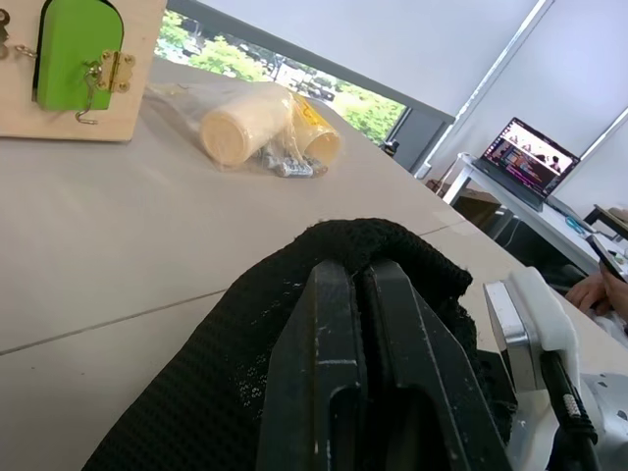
distance the black fabric near (225, 373) and the spot at (284, 206)
Measure in mm. Digits only.
263
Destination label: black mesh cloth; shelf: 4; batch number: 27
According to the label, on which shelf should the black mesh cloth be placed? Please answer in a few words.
Shelf 4
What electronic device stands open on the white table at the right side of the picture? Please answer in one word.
Laptop
What's the camera's distance to the black fabric near (225, 373) in mm? Digits only.
99
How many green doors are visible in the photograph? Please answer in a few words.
One green door
dist the spot at (26, 295) to the spot at (187, 314) in mm? Digits only.
73
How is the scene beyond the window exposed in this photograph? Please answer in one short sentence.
The scene beyond the window is bright and somewhat overexposed.
